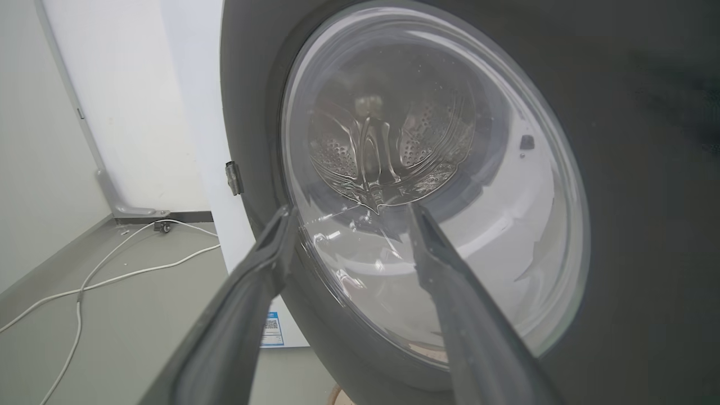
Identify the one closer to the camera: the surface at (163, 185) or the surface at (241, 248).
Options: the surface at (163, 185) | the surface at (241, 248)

the surface at (241, 248)

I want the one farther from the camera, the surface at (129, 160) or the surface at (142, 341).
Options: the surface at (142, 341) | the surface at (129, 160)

the surface at (129, 160)

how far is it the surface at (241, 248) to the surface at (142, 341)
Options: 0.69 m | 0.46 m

0.46 m

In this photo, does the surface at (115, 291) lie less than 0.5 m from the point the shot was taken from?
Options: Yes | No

No

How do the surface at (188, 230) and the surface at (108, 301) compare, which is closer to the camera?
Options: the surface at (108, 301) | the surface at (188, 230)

the surface at (108, 301)

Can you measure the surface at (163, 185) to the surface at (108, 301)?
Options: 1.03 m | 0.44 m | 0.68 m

0.44 m

